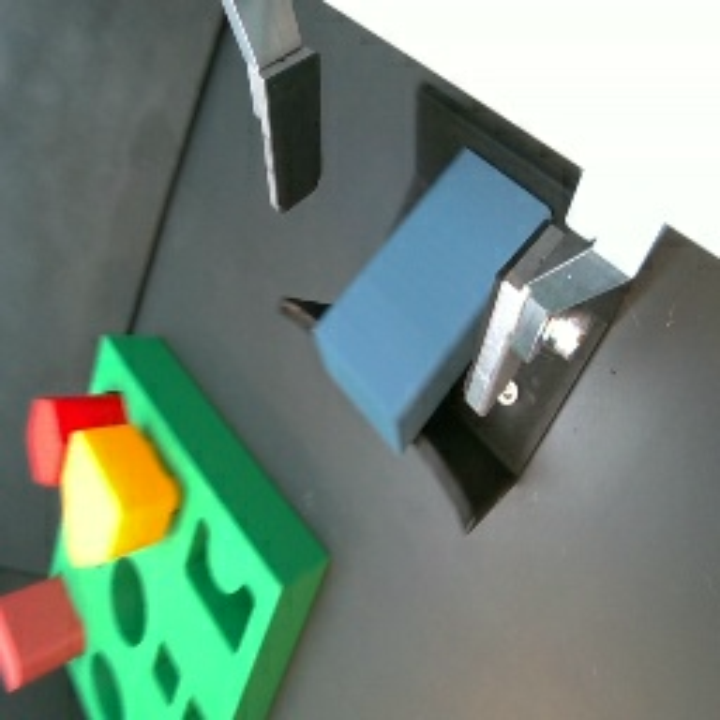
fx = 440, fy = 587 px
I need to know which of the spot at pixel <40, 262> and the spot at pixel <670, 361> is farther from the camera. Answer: the spot at pixel <40, 262>
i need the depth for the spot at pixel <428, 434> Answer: 7.9 inches
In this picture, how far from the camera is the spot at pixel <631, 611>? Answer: 8.0 inches
